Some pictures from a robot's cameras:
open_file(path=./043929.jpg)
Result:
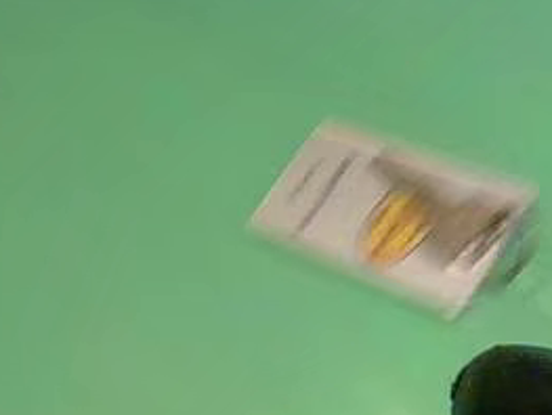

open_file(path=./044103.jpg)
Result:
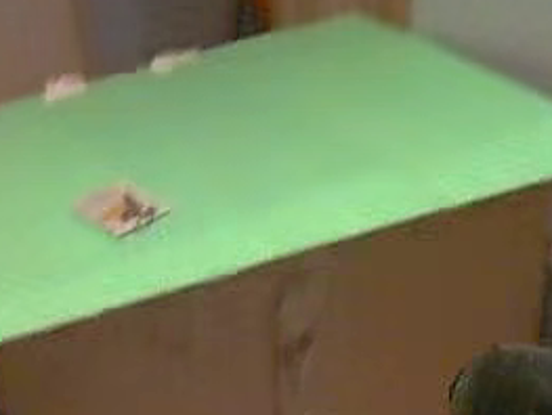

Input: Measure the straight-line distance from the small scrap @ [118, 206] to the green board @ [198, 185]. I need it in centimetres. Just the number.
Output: 6.5
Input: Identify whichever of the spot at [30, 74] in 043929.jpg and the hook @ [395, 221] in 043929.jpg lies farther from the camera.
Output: spot at [30, 74] in 043929.jpg
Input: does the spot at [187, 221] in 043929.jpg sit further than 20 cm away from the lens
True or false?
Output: true
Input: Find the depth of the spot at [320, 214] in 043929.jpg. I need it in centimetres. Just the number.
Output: 30.3
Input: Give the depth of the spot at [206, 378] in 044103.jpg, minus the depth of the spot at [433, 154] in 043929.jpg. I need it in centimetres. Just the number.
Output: 33.2
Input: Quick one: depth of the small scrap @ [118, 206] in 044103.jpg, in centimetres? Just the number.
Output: 65.5
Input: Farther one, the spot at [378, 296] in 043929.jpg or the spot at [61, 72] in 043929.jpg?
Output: spot at [61, 72] in 043929.jpg
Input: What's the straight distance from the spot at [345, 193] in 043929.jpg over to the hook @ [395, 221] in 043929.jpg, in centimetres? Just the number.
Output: 2.1
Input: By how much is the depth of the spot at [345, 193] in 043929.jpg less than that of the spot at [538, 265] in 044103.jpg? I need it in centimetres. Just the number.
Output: 47.9
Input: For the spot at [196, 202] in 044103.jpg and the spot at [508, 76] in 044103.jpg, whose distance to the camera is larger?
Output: spot at [508, 76] in 044103.jpg
